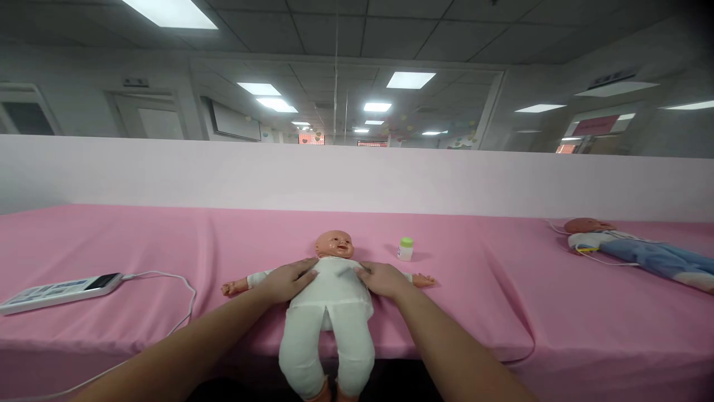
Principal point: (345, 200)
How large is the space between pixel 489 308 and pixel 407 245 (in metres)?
0.24

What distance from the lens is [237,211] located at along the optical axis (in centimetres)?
98.9

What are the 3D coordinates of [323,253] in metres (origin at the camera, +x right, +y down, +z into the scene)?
(-0.060, 0.196, 0.495)

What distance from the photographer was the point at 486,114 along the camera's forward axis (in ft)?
7.64

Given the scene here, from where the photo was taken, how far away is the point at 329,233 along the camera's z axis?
550mm

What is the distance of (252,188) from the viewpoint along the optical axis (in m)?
1.01

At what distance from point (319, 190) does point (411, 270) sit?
759 millimetres

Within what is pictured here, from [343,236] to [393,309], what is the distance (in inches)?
9.97

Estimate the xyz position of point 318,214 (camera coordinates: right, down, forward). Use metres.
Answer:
(-0.163, 0.112, 1.103)

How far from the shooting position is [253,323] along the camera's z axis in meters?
0.32

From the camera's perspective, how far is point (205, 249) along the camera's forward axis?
24.27 inches

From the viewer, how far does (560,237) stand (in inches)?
33.53

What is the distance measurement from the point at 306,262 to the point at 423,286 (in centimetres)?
31.1

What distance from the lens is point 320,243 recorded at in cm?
51.6

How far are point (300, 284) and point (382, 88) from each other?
336.9 cm

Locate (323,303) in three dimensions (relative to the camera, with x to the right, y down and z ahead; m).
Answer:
(-0.042, 0.265, 0.343)

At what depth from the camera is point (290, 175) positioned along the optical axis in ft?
3.33
